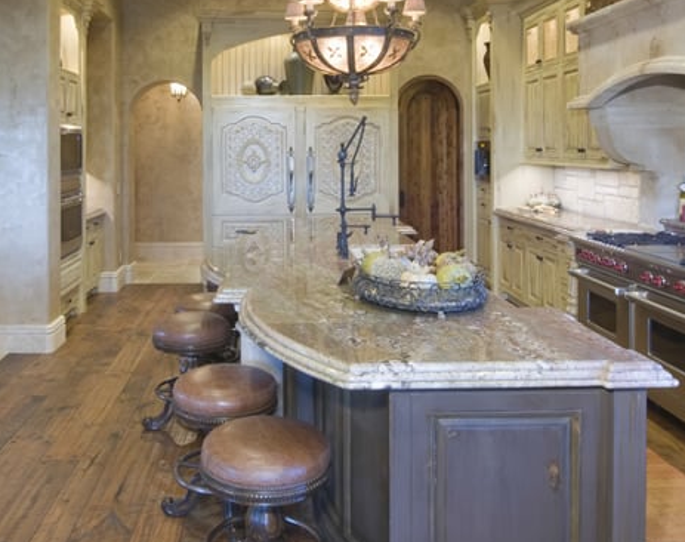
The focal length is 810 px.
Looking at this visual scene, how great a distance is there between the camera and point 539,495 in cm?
216

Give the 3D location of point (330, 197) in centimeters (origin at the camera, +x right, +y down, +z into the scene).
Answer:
(-12, -78, 855)

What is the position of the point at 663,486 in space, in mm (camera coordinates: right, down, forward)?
(1399, 933, 3512)

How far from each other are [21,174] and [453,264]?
4306 millimetres

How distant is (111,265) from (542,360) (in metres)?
7.36

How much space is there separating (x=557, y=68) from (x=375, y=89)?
2.52 meters

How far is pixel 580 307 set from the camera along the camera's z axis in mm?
5111

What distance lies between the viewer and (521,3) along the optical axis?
7.35 m

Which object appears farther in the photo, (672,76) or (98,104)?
(98,104)

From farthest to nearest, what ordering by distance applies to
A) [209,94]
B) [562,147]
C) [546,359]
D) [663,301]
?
[209,94], [562,147], [663,301], [546,359]

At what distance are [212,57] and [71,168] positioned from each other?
2.22m

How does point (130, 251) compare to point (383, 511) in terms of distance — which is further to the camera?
point (130, 251)

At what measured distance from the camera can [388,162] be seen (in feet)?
28.1

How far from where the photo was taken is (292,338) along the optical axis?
2.31 metres

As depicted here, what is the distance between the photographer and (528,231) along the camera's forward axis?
674 cm

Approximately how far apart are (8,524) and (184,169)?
8525 millimetres

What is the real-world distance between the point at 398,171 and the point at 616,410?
728cm

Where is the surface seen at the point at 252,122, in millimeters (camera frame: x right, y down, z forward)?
(-938, -1565, 8472)

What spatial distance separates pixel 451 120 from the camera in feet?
30.6

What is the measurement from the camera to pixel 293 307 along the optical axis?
2738mm

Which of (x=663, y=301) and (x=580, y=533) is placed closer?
(x=580, y=533)

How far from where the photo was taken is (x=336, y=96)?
8.40 meters

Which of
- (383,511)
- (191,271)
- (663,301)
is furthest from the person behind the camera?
(191,271)
